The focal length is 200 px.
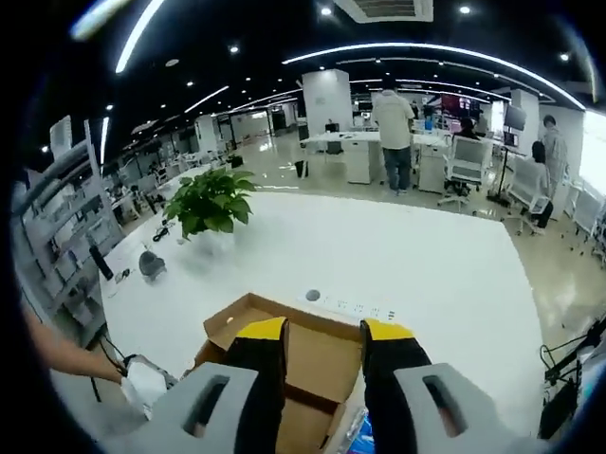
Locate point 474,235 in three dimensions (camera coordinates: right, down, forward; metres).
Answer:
(0.664, 0.030, 0.568)

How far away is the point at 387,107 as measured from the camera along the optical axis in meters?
1.870

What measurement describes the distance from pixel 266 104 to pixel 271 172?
9.046ft

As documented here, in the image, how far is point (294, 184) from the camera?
141.51 inches

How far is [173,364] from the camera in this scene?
1.161 feet

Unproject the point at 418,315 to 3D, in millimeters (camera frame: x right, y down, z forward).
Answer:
(276, 214, 391)

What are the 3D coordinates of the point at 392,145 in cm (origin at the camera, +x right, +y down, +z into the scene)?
(106.1, -99.9, 211.3)

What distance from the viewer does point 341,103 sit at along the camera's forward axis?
4.597 meters

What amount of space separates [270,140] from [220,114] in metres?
2.128

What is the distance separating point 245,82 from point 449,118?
4864 millimetres

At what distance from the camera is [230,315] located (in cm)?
40.0

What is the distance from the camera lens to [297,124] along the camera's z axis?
17.895 feet

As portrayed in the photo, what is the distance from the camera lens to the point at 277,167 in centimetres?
473.8

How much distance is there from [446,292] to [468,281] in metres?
0.094

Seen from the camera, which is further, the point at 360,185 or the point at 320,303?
the point at 360,185

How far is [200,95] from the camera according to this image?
13.074ft

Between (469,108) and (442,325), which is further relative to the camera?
(469,108)

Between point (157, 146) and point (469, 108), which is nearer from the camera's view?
point (469, 108)

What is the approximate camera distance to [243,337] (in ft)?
0.282

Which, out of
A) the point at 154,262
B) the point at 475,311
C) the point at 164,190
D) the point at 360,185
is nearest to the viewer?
the point at 475,311

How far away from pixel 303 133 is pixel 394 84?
3.211 metres

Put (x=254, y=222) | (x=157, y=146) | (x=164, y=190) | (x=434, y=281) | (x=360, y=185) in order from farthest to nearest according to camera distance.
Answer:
(x=157, y=146)
(x=360, y=185)
(x=164, y=190)
(x=254, y=222)
(x=434, y=281)

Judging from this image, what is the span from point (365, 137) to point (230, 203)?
2.835 metres
